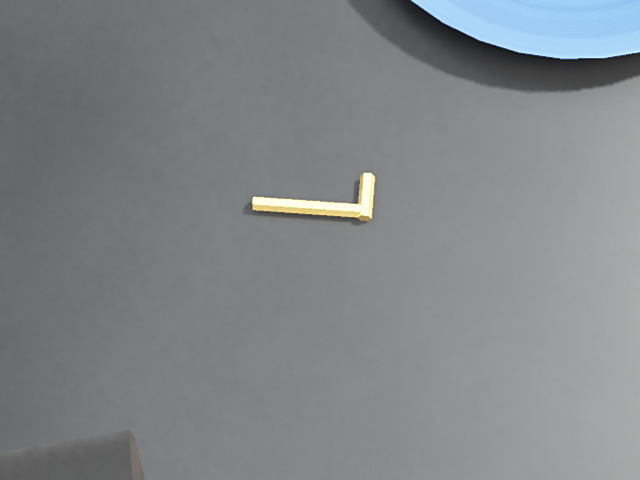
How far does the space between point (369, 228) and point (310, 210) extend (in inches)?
1.06

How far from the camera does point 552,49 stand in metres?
0.844

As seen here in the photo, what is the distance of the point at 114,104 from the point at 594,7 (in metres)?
0.222

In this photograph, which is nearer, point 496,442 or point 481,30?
point 496,442

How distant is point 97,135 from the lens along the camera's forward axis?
0.849 m

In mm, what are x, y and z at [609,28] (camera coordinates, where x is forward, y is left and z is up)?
(853, -130, 95)

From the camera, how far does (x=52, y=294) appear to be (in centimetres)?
81.7

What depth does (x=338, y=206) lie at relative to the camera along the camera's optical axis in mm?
827

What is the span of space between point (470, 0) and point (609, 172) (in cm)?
10.1

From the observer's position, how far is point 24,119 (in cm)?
85.3

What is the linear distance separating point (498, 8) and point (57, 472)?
47.9 cm

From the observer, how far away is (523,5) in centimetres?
86.4

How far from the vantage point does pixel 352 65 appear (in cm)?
86.3

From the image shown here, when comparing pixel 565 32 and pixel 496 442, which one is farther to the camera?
pixel 565 32

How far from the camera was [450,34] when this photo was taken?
86.9 centimetres

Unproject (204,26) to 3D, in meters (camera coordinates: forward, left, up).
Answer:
(0.872, 0.053, 0.098)

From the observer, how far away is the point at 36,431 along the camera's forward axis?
791 mm

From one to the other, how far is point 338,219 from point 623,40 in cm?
15.1

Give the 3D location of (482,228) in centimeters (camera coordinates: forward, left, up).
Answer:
(82.8, -7.1, 0.5)
